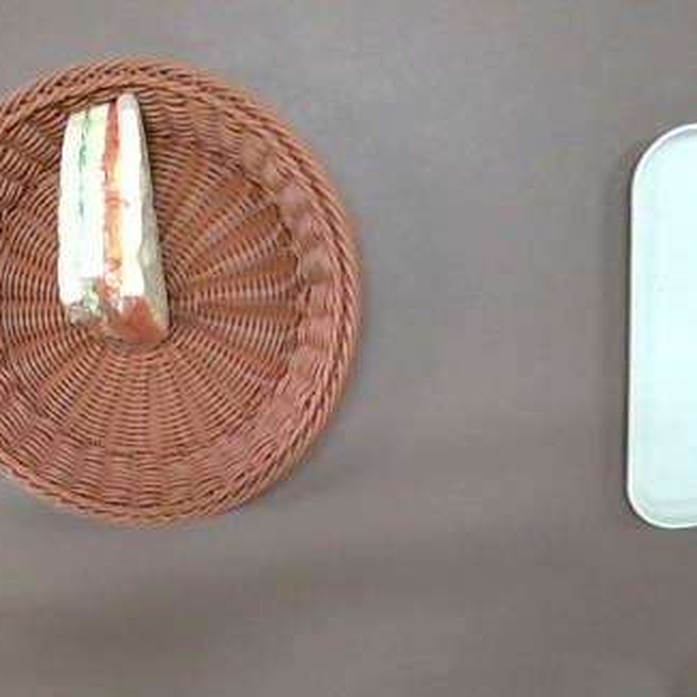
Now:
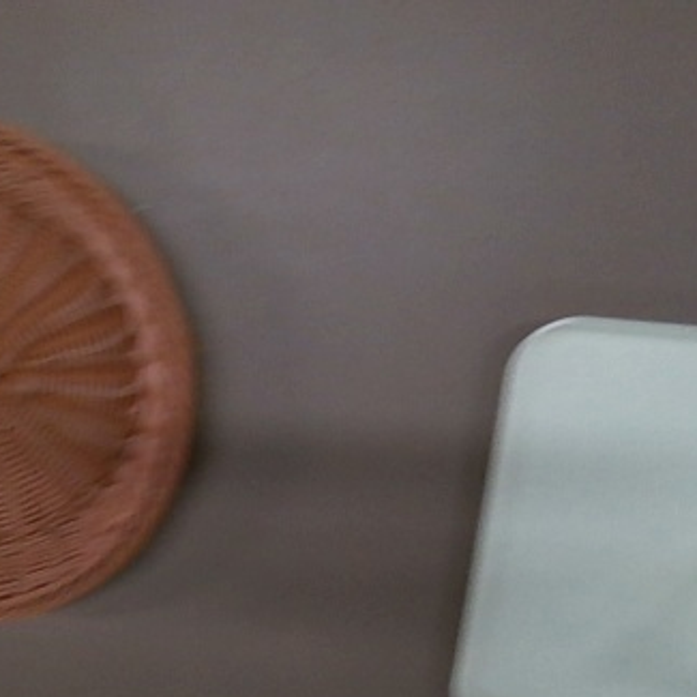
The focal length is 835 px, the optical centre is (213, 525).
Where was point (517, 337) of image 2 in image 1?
[635, 157]
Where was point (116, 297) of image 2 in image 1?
[270, 196]
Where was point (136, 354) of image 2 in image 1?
[295, 246]
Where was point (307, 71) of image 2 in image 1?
out of view
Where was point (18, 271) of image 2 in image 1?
[170, 197]
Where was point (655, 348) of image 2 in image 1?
out of view
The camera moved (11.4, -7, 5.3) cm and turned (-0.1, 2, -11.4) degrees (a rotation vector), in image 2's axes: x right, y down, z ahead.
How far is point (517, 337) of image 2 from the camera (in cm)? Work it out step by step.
Match in image 1: (635, 157)
Lens distortion: small
Without the rotation = (635, 157) rotated by (0.1, -2, 11.4) degrees = (662, 248)
Parallax in x = 662 − 517 = 145 px
Pixels from centre = 662 − 213 = 449 px
Depth = (focal length × move right − pixels from centre × move ahead) ÷ parallax = (835 × 11.4 − 449 × 5.3) ÷ 145 = (9519 − 2379.7) ÷ 145 = 7139.3 ÷ 145 = 49.2 cm
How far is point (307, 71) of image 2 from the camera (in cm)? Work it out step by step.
Match in image 1: out of view, so can't triangulate
Depth ≈ 46.3 cm
